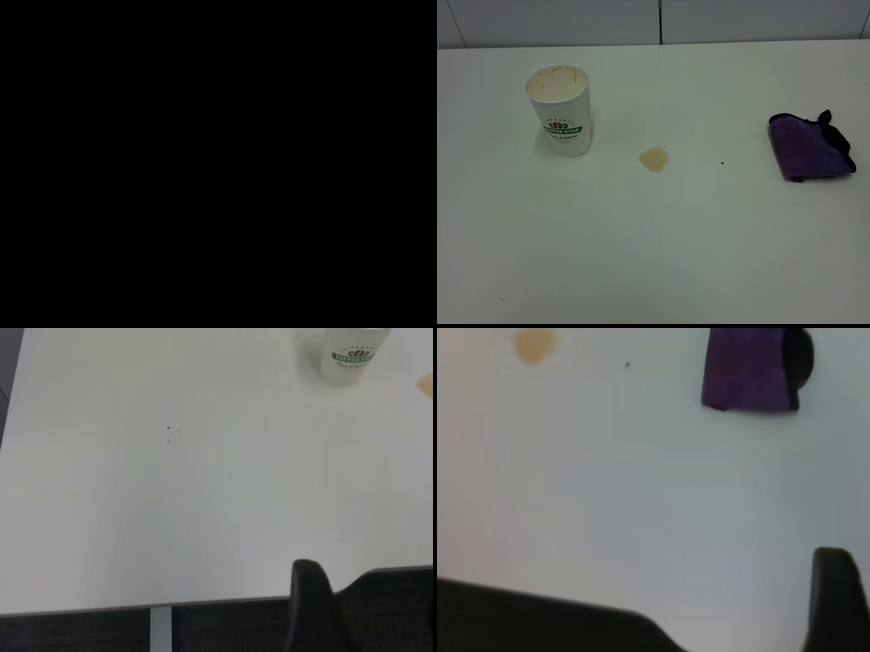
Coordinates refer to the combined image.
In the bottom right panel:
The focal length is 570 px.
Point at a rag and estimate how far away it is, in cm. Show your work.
Position in the image: (748, 371)
Opposite edges: (706, 358), (814, 359)
Apparent size = √((814 - 706)² + (359 - 358)²) = 108 px
Physical size ≈ 11.4 cm
Depth = focal length × physical size / apparent size = 570 × 11.4 / 108 = 60.2 cm
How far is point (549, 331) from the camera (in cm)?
61.8
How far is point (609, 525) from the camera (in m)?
0.508
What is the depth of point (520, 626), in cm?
46.6
